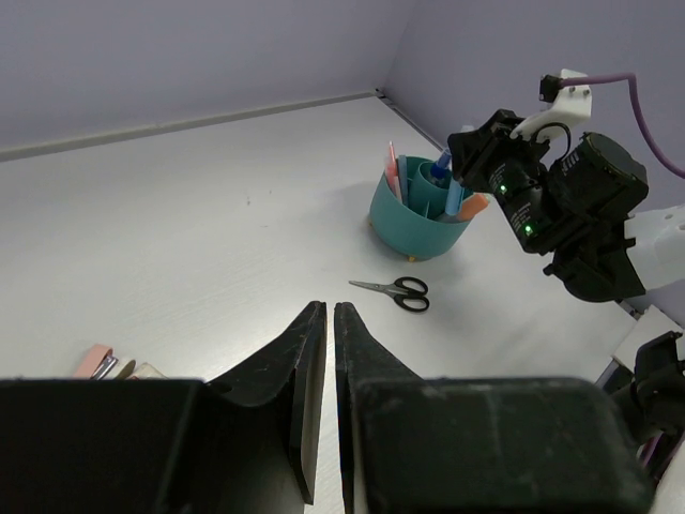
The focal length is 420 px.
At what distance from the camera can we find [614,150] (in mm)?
375

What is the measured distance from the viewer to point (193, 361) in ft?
1.46

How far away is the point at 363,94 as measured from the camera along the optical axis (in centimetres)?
97.0

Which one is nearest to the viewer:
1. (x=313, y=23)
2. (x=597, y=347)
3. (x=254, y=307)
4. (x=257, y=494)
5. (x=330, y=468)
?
(x=257, y=494)

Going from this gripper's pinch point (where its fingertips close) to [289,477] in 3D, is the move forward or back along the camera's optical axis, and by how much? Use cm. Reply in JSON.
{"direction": "back", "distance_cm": 7.5}

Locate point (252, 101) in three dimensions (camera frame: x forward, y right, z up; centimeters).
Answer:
(79.4, -17.8, 30.8)

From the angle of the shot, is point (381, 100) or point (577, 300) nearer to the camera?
point (577, 300)

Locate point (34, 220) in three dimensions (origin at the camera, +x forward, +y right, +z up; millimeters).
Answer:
(499, -375, 52)

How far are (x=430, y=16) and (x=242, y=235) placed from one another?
0.63 meters

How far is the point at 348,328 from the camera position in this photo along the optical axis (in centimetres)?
11.3

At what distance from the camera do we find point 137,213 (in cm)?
55.0

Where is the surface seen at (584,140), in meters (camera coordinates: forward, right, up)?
(0.368, 0.213, 0.109)

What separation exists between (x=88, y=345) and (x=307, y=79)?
0.65 metres

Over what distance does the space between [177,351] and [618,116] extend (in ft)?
2.44

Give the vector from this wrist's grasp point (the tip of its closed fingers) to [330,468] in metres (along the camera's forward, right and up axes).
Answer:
(0.266, -0.009, -0.188)

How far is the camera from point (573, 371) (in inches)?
23.27

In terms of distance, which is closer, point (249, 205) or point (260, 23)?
point (249, 205)

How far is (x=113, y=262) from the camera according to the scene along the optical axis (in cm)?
49.3

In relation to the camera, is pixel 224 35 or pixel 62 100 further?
pixel 224 35

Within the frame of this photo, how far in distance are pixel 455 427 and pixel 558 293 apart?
74.6 centimetres

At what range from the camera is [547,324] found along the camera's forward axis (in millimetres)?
637

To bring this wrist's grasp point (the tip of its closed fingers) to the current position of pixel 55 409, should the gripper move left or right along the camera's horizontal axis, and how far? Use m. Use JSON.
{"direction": "left", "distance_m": 0.017}

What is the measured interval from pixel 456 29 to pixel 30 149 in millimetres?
769

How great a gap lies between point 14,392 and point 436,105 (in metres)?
0.98

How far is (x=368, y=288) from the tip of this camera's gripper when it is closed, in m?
0.43

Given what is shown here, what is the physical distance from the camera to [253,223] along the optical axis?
0.60 meters

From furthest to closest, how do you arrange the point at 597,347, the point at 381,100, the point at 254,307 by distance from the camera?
the point at 381,100
the point at 597,347
the point at 254,307
